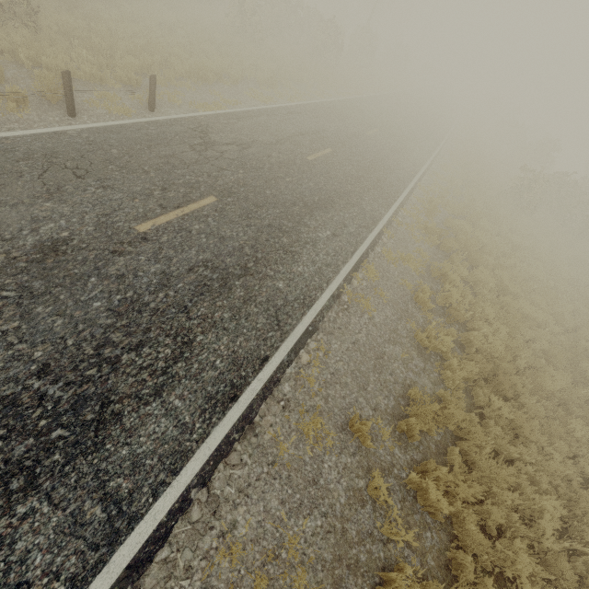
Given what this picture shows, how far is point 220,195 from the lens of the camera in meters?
7.41

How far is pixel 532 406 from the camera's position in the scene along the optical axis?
710 centimetres

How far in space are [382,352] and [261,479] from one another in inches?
145

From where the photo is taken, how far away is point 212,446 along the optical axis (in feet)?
13.1

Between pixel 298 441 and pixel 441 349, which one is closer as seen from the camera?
pixel 298 441

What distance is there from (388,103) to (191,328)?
28.0 metres

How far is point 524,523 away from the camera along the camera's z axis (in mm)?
5465

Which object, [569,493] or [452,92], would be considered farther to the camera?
[452,92]

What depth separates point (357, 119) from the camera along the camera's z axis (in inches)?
691

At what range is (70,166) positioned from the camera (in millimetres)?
6125

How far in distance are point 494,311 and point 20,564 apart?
1067 cm

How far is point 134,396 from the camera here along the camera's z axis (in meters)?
3.94

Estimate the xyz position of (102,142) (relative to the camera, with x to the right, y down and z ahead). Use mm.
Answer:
(-4607, -3657, 7070)

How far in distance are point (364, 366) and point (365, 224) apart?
5316 mm

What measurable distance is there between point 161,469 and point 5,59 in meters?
11.8

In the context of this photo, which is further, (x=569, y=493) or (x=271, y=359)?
(x=569, y=493)

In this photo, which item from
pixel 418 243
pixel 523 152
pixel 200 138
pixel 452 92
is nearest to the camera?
pixel 200 138

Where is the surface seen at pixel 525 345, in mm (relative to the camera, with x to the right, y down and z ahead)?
(7080, 1562, 9008)

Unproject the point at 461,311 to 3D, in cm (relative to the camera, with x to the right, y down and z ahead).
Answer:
(480, 49, 846)

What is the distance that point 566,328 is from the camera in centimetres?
1116

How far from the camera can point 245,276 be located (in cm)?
606

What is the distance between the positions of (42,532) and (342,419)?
402 cm

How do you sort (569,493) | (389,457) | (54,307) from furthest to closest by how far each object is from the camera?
(569,493), (389,457), (54,307)
